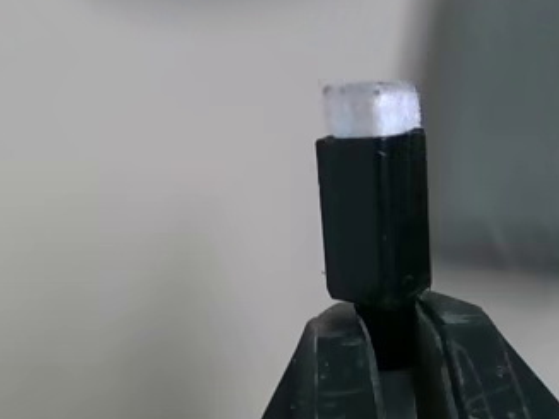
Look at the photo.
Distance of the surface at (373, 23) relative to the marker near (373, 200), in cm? ~21.2 centimeters
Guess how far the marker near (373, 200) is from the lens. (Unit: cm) ~8.7 centimeters
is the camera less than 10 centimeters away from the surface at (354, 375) yep
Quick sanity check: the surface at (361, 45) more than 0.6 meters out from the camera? nope
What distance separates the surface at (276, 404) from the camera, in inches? ~2.9 inches
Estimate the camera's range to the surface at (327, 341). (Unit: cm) ~7.9 centimeters
